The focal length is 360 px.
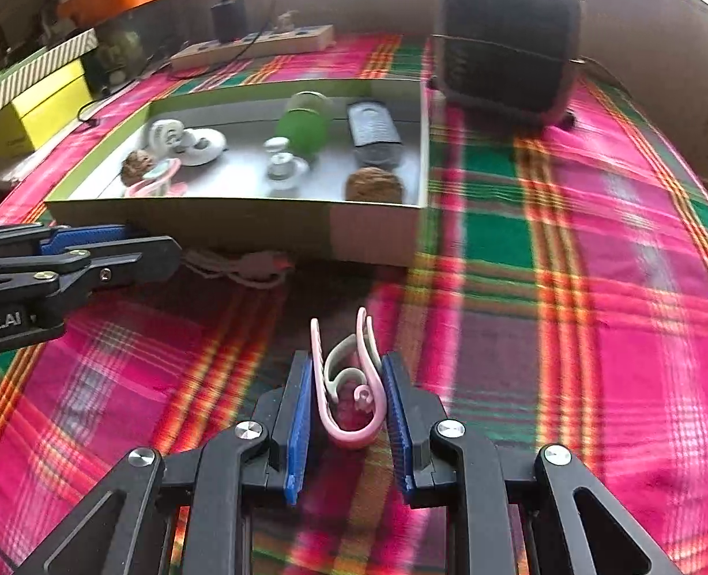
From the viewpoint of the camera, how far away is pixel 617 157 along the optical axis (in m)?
0.22

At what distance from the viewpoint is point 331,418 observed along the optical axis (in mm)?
107

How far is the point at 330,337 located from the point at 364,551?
8.3 cm

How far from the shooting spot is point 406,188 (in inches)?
7.48

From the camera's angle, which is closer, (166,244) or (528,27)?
(166,244)

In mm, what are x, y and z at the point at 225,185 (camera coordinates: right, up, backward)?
(-81, 64, -206)

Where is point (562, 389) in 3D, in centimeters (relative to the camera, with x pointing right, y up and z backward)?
(8.2, -4.1, -11.8)

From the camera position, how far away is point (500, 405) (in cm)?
11.8

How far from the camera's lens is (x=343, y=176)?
0.660 feet

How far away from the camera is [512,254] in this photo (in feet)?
0.53

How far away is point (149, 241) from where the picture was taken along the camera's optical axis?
4.90 inches

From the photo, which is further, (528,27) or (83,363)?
(528,27)

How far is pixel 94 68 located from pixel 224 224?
0.66 metres

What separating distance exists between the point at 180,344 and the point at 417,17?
56.5 centimetres

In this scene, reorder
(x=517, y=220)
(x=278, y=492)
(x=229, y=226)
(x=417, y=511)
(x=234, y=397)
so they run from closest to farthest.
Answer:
(x=278, y=492) < (x=417, y=511) < (x=234, y=397) < (x=229, y=226) < (x=517, y=220)

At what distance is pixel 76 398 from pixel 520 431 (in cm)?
19.0

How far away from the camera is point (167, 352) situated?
13.9cm

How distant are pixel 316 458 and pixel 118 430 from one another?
85mm

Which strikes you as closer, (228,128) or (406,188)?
(406,188)

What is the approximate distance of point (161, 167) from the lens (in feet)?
0.62

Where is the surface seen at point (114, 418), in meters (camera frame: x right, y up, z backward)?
(-0.101, -0.057, -0.119)

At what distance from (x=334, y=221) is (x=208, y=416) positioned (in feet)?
0.30

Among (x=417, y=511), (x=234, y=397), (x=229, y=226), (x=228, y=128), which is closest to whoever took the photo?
(x=417, y=511)
